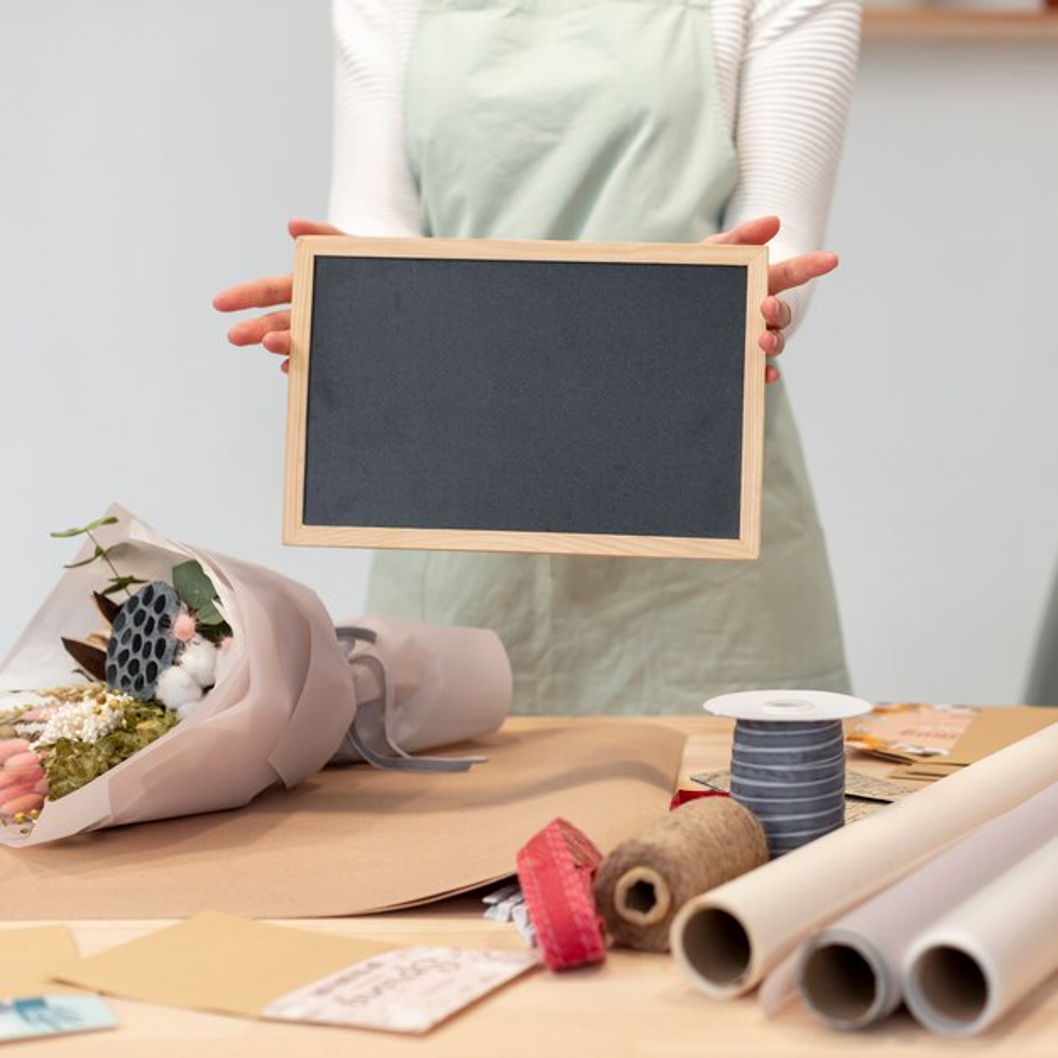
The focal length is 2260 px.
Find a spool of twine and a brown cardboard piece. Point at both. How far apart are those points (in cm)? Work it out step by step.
Spool of twine: at (675, 867), depth: about 132.8 cm
Brown cardboard piece: at (217, 964), depth: about 134.0 cm
Offset across the image: about 27.7 cm
Depth offset = 134.0 - 132.8 = 1.2 cm
Distance = sqrt(offset across the image^2 + depth offset^2) = sqrt(27.7^2 + 1.2^2) = 27.7 cm
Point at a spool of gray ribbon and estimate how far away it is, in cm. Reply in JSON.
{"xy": [790, 761], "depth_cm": 145.0}
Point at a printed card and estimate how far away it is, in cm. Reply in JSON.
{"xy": [401, 989], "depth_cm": 129.1}
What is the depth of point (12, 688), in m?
1.728
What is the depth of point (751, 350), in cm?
171.3
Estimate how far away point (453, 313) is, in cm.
174.2
